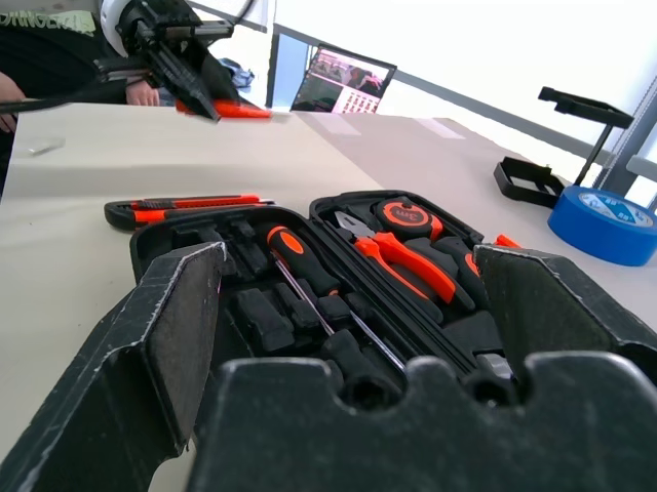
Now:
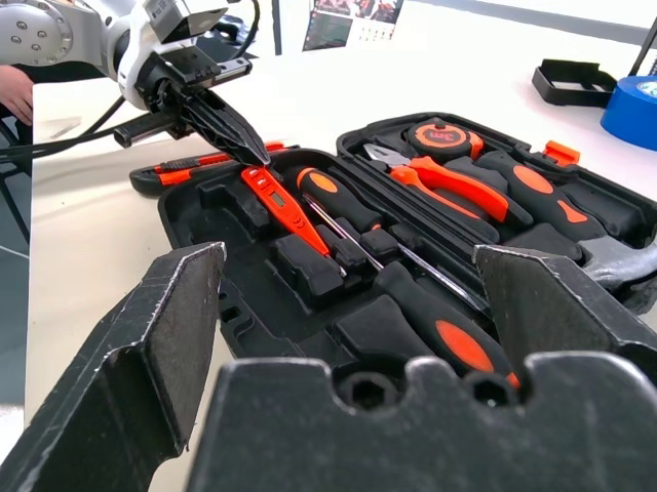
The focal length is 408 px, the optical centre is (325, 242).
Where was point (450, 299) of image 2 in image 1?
[389, 371]
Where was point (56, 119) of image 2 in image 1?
[39, 137]
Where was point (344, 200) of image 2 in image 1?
[308, 262]
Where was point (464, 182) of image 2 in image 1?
[419, 262]
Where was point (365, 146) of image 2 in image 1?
[336, 213]
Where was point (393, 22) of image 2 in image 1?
[379, 96]
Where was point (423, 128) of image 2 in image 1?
[391, 205]
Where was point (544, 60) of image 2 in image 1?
[505, 158]
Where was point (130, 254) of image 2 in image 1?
[92, 285]
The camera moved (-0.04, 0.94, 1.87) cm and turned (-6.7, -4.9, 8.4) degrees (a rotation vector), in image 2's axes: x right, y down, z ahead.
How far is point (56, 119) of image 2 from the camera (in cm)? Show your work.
Match in image 1: (39, 137)
Lens distortion: small
Without the rotation = (39, 137) rotated by (6.7, 4.9, -8.4) degrees = (65, 132)
Parallax in y = 132 - 119 = 13 px
Pixels from centre = 132 - 242 = -110 px
Depth = (focal length * move down - pixels from centre * move ahead) / parallax = (408 * 0.94 - (-110) * 1.87) / 13 = (383.52 - (-205.7)) / 13 = 589.22 / 13 = 45.3 cm
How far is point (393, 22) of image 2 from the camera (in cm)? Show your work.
Match in image 1: (379, 96)
Lens distortion: small
Without the rotation = (379, 96) rotated by (6.7, 4.9, -8.4) degrees = (392, 28)
Parallax in y = 28 - 22 = 6 px, too small to triangulate
Depth ~ 90.3 cm
